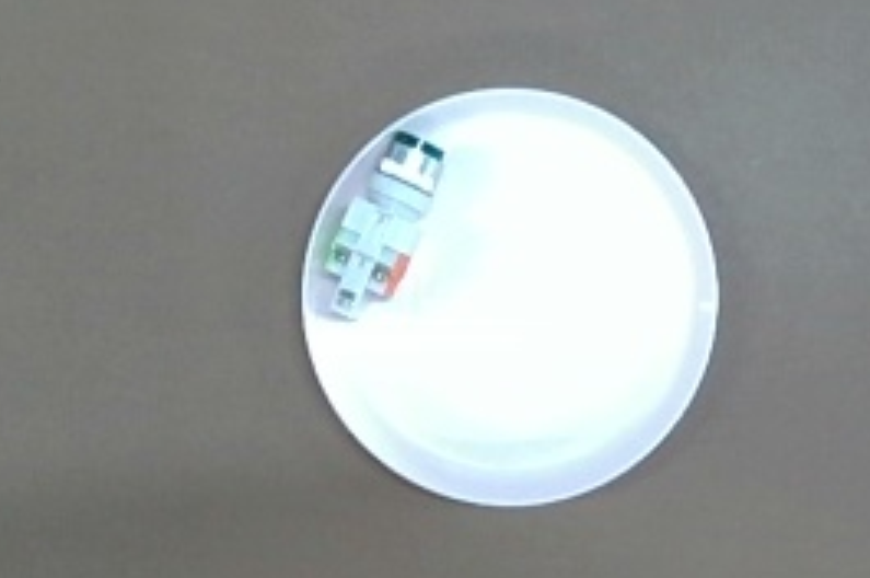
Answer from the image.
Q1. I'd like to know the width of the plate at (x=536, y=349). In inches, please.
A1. Approximately 7.3 inches.

